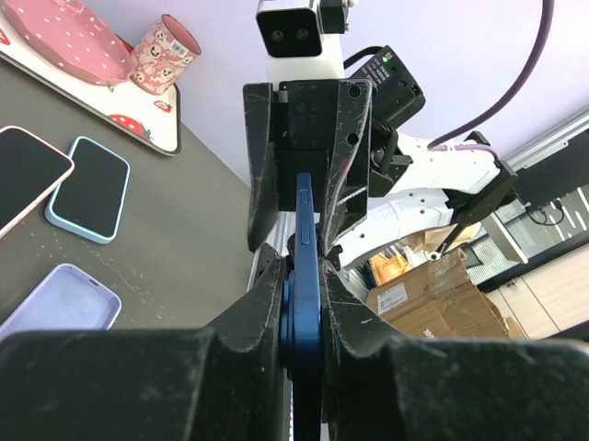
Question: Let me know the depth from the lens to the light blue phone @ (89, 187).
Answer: 43.0 centimeters.

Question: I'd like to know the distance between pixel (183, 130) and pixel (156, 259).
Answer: 33.7 centimeters.

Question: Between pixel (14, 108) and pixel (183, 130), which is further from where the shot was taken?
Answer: Pixel (183, 130).

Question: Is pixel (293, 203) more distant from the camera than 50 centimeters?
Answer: No.

